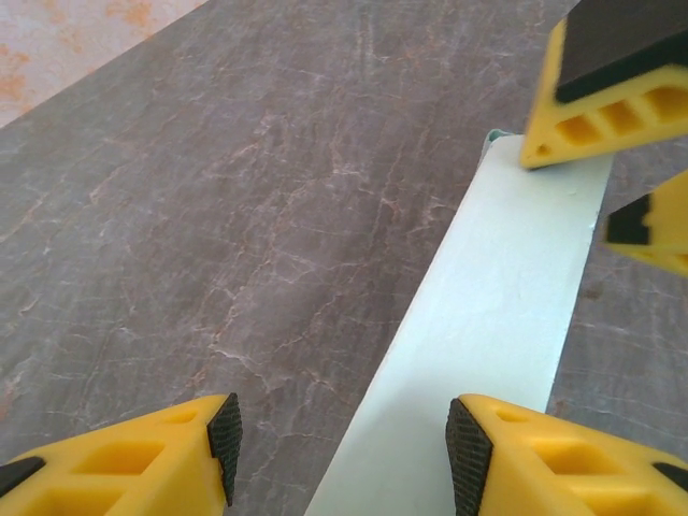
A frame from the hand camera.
**Is it more than 60 centimeters from the camera to the point at (149, 184)?
Options: Yes | No**
No

**Check if the box at (505, 280) is closer to camera than the point at (638, 36).
Options: No | Yes**
No

**How much distance separates the camera from the point at (525, 349)?
Options: 11 centimeters | 45 centimeters | 22 centimeters | 92 centimeters**
11 centimeters

**Which is farther from the spot the photo was taken from, the point at (406, 220) or the point at (326, 416)?
Options: the point at (326, 416) | the point at (406, 220)**
the point at (406, 220)

**How far would I have to move to get from the point at (525, 349) to the box at (505, 280) in a straight line?
Options: 1 centimeter | 4 centimeters | 2 centimeters**
2 centimeters

**Between the point at (406, 220) and the point at (326, 416), what's the distance?
Options: 13 centimeters | 23 centimeters | 42 centimeters | 77 centimeters**
13 centimeters

**What distance separates the point at (348, 328) from the camera?
Options: 50 centimeters | 23 centimeters**
23 centimeters

**Quick check: how far is the point at (418, 329) from the point at (348, 328)?
Options: 25 centimeters | 12 centimeters**
12 centimeters

